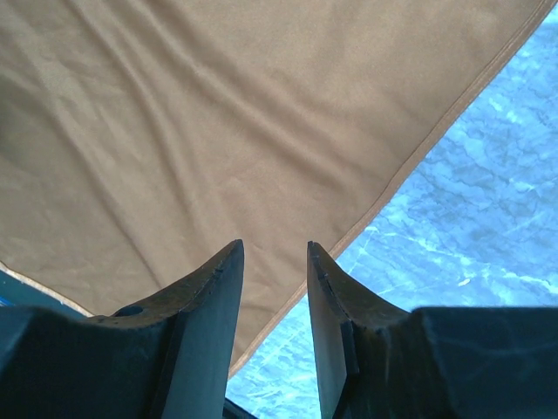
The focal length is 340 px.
Q: the spot at (133, 209) vs the spot at (413, 107), which is further away
Reply in plain English.
A: The spot at (133, 209) is further away.
Q: Which is farther from the spot the photo was taken from, the spot at (452, 150) or the spot at (239, 180)? Reply in plain English.
A: The spot at (239, 180) is more distant.
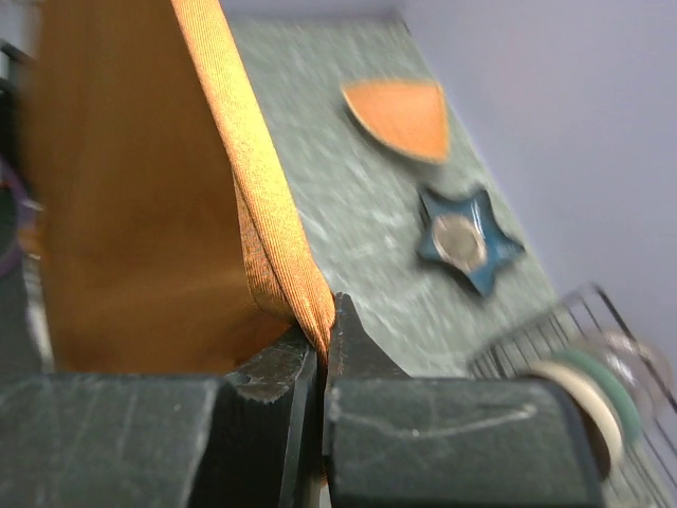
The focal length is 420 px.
Q: the spot at (376, 83) vs the spot at (657, 377), which is further away
Reply in plain English.
A: The spot at (376, 83) is further away.
Q: Which is farther from the spot the photo was taken from, the spot at (460, 128) or the spot at (556, 20)? Reply in plain English.
A: The spot at (460, 128) is more distant.
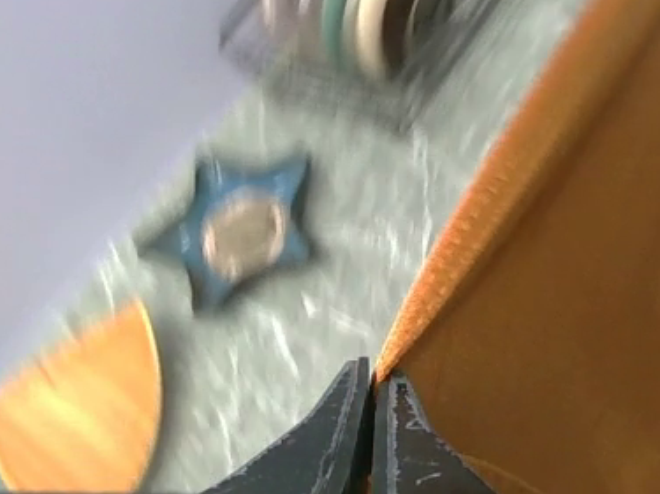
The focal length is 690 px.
Q: the spot at (278, 247) vs the spot at (597, 203), which is further away
Reply in plain English.
A: The spot at (278, 247) is further away.
Q: Which is farther from the spot the photo was taken from, the spot at (155, 438) or the spot at (252, 280)? Reply in plain English.
A: The spot at (252, 280) is more distant.
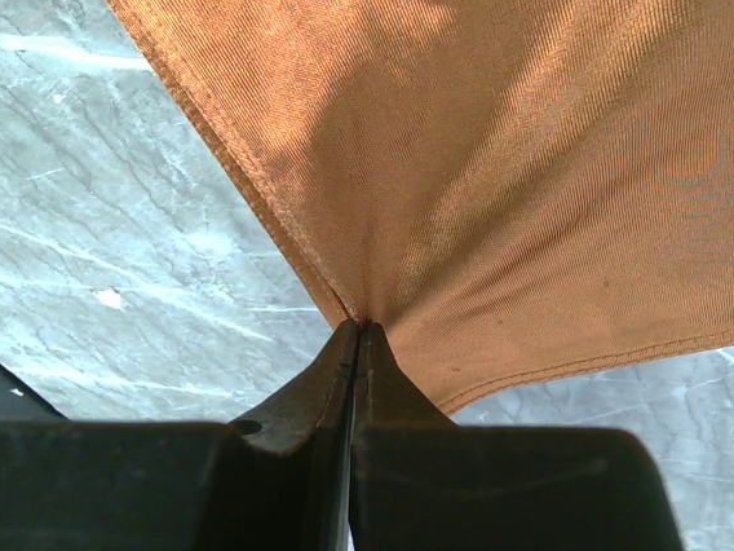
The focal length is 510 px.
Q: Which is farther from the spot the photo was taken from, the spot at (471, 175) or the spot at (171, 296)? Reply in plain English.
A: The spot at (171, 296) is more distant.
